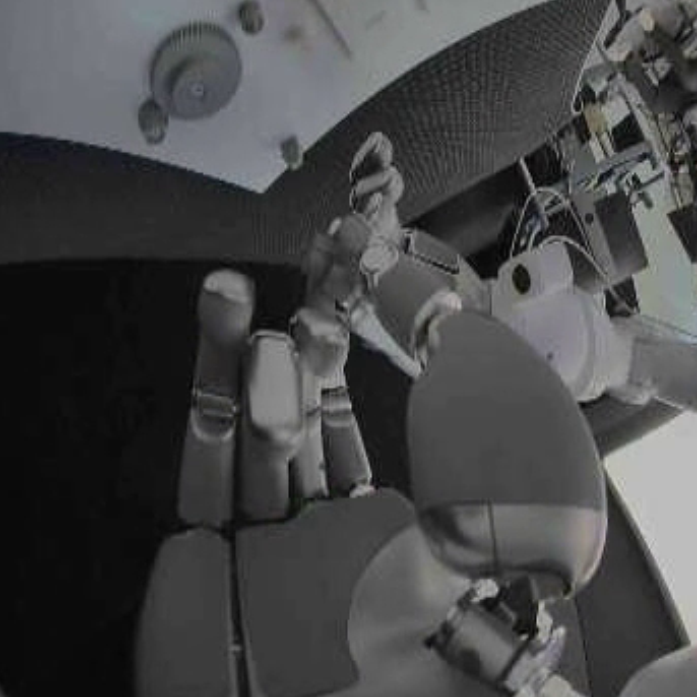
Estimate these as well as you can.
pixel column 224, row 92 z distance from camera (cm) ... 14
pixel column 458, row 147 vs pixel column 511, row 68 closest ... pixel column 511, row 68
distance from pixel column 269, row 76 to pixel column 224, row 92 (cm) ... 4
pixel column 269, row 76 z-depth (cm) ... 17
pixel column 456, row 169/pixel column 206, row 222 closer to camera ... pixel column 206, row 222
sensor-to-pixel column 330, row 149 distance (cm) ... 29
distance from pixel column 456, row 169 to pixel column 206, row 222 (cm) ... 45
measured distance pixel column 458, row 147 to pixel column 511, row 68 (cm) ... 16
